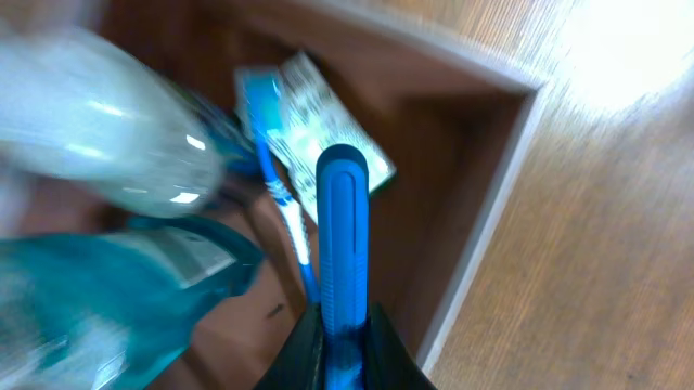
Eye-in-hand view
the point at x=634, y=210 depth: 223mm
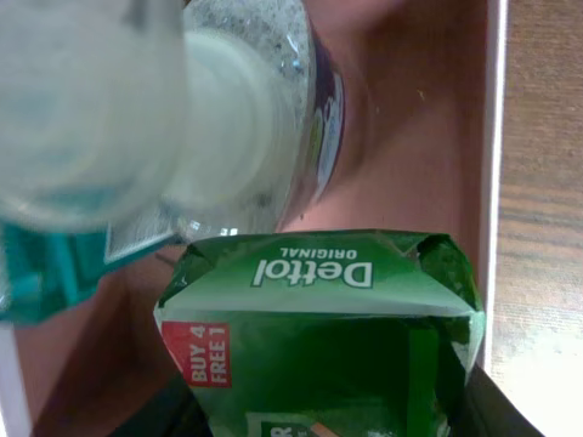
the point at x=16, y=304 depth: 108mm
